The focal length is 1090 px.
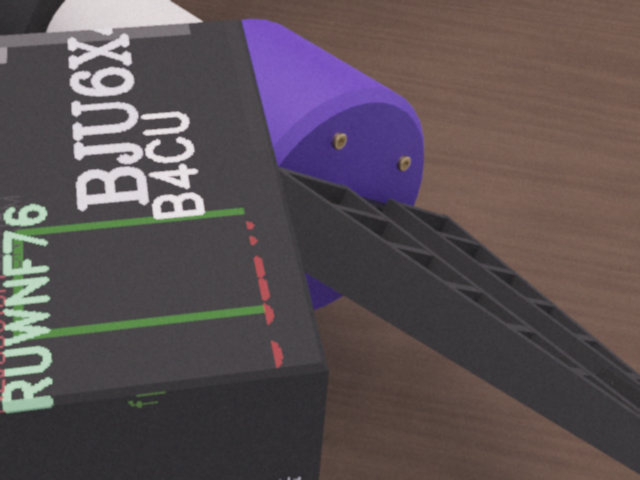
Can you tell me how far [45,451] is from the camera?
0.132 metres

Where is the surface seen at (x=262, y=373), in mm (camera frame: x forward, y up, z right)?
(130, -16, -7)

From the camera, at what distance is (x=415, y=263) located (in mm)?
268

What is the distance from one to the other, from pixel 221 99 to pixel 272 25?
0.182 m

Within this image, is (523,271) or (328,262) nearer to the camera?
(328,262)

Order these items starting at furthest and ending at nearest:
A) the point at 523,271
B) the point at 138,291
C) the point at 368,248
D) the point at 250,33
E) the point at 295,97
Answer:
1. the point at 523,271
2. the point at 250,33
3. the point at 295,97
4. the point at 368,248
5. the point at 138,291

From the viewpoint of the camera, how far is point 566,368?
25.2cm

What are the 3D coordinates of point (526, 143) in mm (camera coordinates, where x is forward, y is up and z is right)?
(473, 42, 90)

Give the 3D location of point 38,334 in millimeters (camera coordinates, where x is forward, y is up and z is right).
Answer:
(132, -12, -34)

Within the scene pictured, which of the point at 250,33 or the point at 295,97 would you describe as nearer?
the point at 295,97

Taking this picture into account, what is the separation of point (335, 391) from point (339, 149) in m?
0.101

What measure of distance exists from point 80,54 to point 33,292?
50 mm

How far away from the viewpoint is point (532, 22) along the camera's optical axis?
53.8cm

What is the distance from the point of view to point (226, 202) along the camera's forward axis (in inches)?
5.91

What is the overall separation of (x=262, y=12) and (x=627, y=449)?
341mm

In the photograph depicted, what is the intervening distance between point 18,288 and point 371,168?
0.651ft

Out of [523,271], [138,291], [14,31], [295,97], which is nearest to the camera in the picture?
[138,291]

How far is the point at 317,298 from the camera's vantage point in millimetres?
342

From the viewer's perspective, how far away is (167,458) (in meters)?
0.139

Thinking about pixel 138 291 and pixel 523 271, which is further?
pixel 523 271

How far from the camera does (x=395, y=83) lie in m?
0.498

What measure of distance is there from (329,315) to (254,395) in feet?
0.875

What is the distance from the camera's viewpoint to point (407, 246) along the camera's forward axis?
0.926ft
